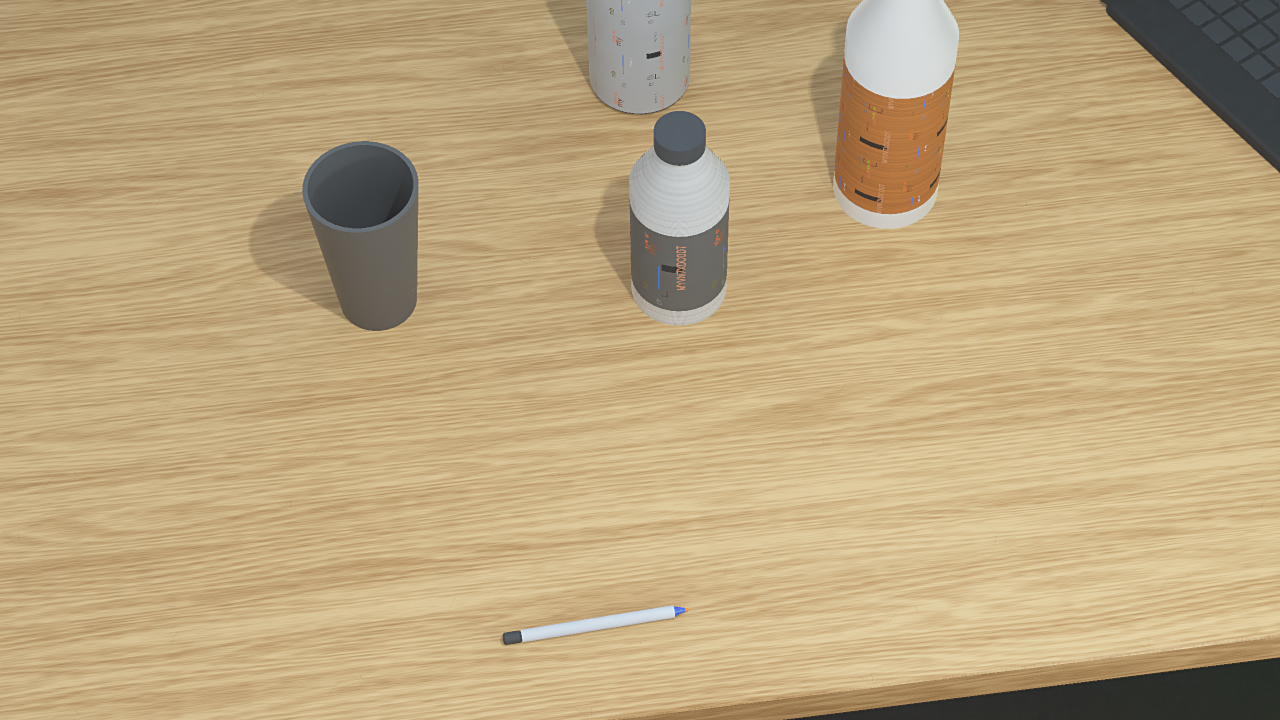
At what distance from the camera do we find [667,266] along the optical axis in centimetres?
151.1

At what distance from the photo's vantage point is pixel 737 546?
1471 mm

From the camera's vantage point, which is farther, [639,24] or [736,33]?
[736,33]

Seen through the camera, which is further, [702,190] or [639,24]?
[639,24]

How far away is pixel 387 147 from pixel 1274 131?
1.870ft

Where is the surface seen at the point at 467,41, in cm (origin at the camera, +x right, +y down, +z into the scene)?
(-11.5, -21.2, 169.2)

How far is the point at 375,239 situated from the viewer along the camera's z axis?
146.9cm

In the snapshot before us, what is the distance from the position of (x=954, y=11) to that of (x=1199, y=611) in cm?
46.9

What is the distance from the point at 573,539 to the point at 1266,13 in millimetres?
600

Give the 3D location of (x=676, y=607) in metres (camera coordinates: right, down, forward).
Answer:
(0.021, 0.140, 1.442)

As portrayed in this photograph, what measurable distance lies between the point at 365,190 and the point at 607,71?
19.3 cm

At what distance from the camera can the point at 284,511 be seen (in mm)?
1487

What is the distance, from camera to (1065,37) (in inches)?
66.48

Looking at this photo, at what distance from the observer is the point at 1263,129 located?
1.627 metres

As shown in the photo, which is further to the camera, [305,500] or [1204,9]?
[1204,9]

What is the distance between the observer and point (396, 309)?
60.81 inches

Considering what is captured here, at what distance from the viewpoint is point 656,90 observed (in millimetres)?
1633

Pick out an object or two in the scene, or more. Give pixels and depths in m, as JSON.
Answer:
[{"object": "cup", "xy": [368, 254], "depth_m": 1.482}, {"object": "pen", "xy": [592, 624], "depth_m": 1.435}]
